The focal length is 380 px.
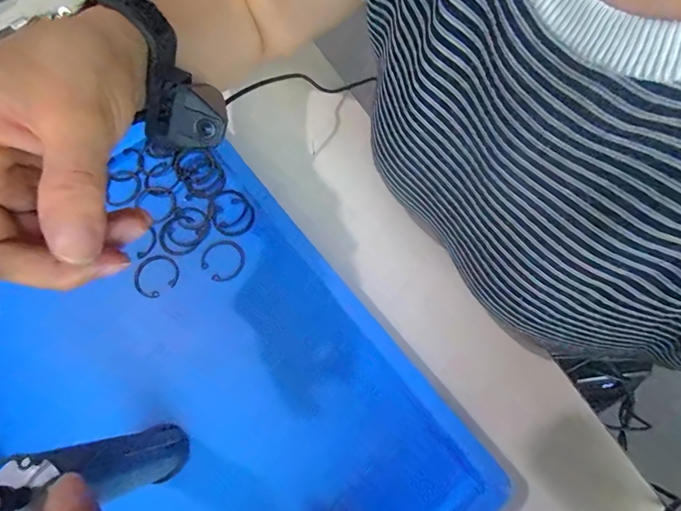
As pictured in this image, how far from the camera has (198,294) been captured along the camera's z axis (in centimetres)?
31.4

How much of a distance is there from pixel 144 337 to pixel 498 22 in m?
0.311

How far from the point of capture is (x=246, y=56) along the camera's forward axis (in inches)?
13.39

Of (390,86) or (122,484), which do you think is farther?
(390,86)

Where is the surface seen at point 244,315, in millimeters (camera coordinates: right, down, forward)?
(-80, 50, 316)

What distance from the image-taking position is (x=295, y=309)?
0.319 m

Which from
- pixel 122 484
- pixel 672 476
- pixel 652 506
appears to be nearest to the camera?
pixel 122 484

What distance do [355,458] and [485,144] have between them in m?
0.225

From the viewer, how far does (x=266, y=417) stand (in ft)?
0.978

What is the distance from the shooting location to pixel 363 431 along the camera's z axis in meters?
0.278

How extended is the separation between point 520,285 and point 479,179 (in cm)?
6.6

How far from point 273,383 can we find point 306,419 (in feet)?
0.129

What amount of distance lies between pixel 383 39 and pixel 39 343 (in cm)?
33.0

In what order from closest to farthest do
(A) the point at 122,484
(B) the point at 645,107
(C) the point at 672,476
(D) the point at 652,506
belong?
(B) the point at 645,107 → (A) the point at 122,484 → (D) the point at 652,506 → (C) the point at 672,476

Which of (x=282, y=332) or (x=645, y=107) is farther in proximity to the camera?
(x=282, y=332)

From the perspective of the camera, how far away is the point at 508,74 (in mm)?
173

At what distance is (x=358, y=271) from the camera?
1.055ft

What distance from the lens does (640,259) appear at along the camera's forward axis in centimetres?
16.6

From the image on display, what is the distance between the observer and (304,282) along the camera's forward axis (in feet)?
1.055

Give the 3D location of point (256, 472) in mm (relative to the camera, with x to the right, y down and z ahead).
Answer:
(-62, 161, 280)

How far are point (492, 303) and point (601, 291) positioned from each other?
66mm

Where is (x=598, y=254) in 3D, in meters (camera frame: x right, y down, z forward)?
(0.121, 0.000, 0.178)

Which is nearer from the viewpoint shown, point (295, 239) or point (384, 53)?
point (384, 53)
